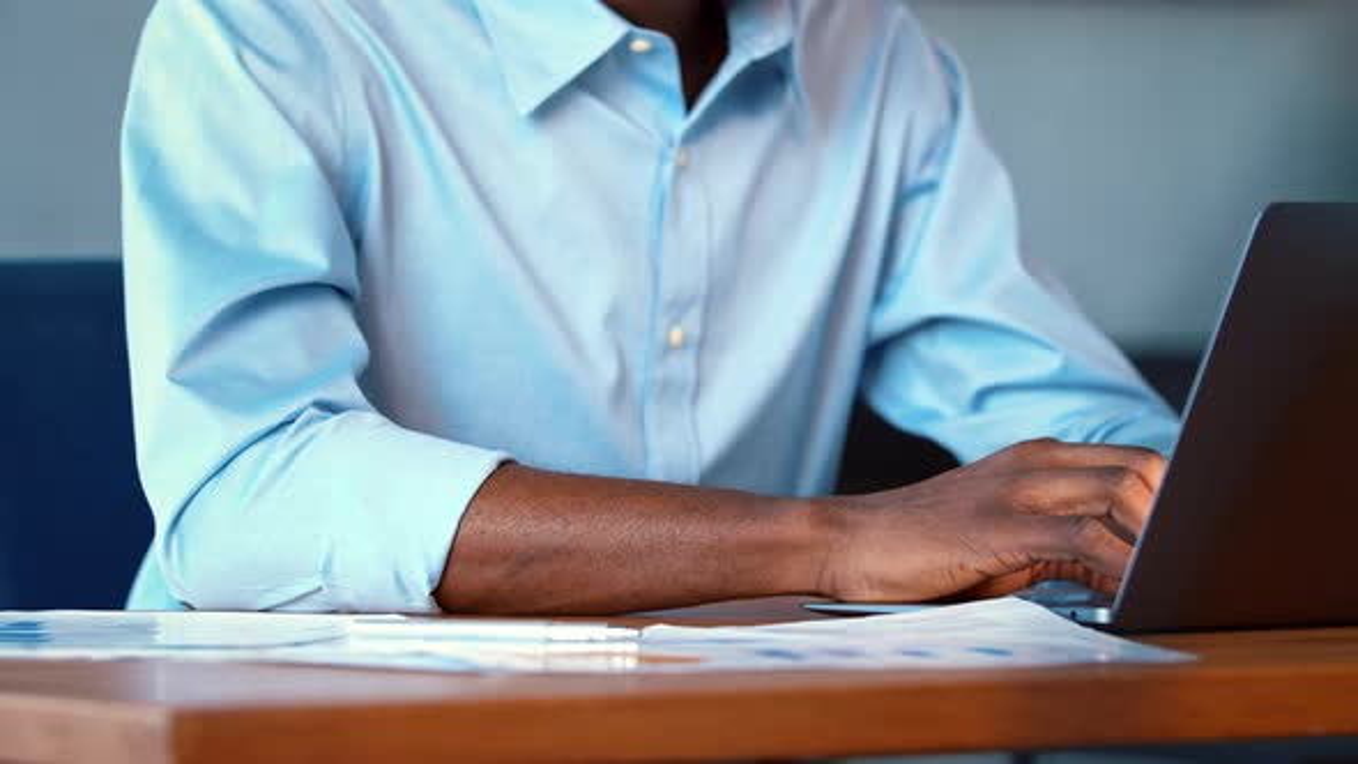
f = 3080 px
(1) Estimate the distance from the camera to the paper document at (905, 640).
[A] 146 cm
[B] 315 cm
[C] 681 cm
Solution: A
